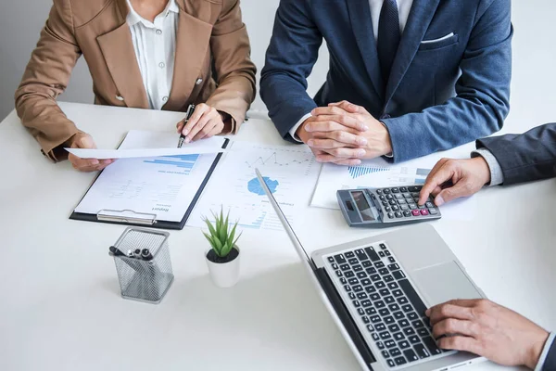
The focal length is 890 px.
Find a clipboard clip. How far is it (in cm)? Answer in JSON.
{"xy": [126, 217], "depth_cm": 169.0}
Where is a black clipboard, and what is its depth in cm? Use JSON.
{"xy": [145, 216], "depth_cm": 168.8}
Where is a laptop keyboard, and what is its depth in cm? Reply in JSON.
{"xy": [385, 304], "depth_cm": 145.4}
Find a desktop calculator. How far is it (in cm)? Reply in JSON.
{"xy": [385, 206], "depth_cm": 165.7}
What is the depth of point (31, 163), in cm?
188.0
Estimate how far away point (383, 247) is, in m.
1.554
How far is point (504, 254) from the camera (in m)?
1.578
